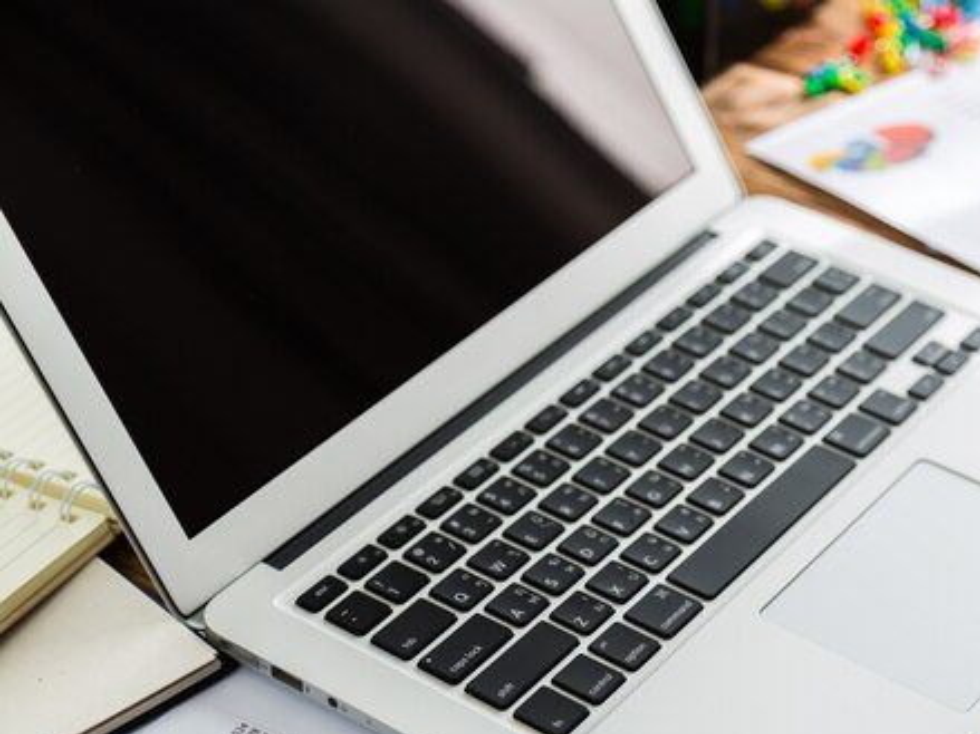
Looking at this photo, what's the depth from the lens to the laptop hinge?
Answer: 37.2 inches.
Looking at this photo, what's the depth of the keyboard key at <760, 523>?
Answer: 35.3 inches.
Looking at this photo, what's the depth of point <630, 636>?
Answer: 33.5 inches.
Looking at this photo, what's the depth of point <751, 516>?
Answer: 35.4 inches.
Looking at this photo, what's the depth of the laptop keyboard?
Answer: 35.7 inches.
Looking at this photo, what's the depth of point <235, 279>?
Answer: 34.6 inches.
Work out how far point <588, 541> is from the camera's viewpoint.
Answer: 34.8 inches.
